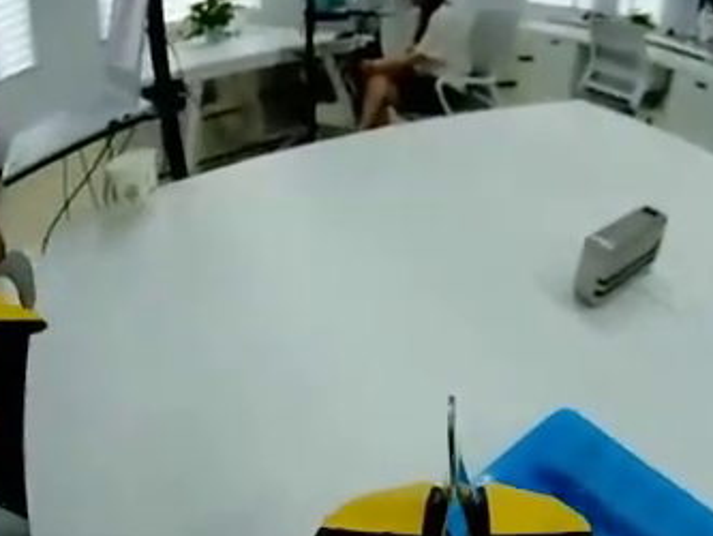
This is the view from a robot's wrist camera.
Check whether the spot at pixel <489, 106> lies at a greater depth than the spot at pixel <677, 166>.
Yep

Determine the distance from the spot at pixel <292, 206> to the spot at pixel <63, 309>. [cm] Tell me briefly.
Just about 30.8 cm.

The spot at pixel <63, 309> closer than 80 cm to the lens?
Yep

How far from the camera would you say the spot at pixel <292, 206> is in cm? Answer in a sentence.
Its depth is about 56.3 cm.

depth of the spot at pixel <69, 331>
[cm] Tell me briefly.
Looks like 39.6 cm.

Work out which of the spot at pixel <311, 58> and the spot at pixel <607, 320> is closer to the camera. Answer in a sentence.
It's the spot at pixel <607, 320>.

